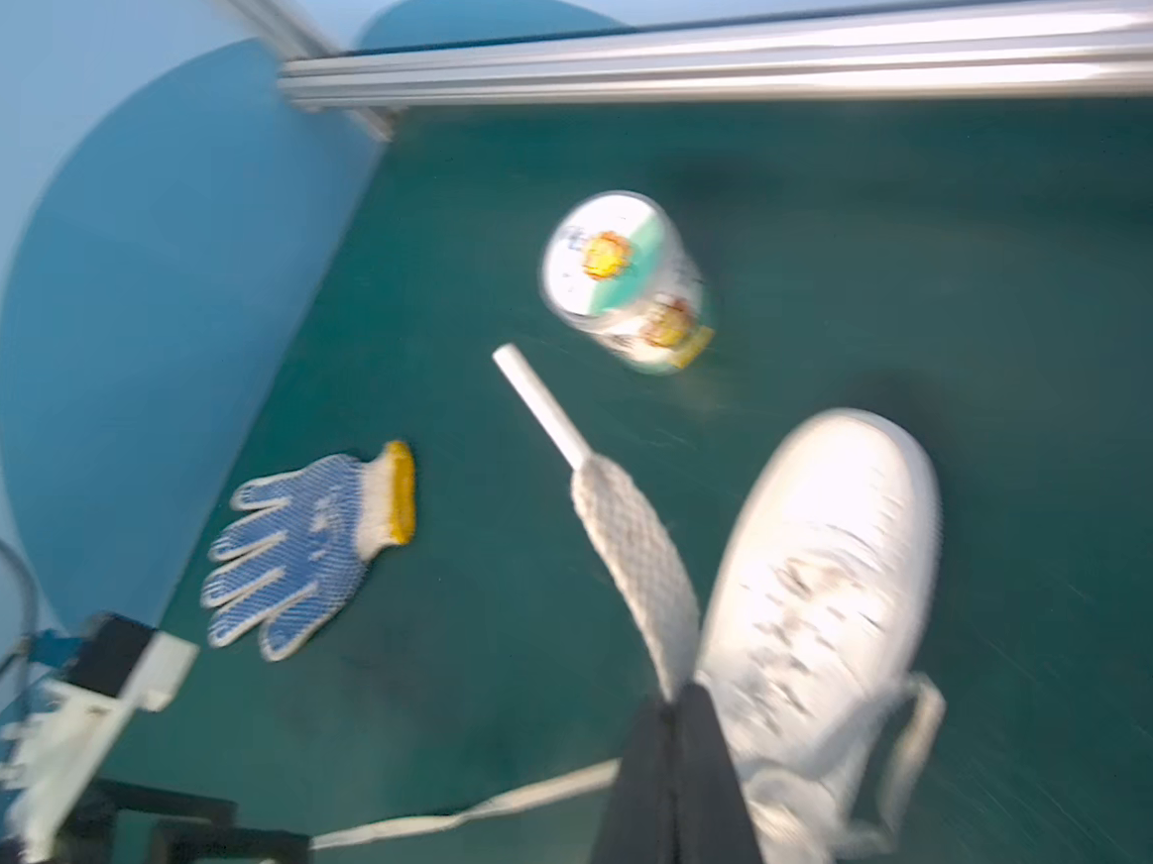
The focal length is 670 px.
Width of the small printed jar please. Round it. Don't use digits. eight centimetres
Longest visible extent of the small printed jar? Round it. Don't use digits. twelve centimetres
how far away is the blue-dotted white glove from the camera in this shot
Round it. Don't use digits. fifty-three centimetres
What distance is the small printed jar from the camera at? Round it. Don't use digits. thirty-eight centimetres
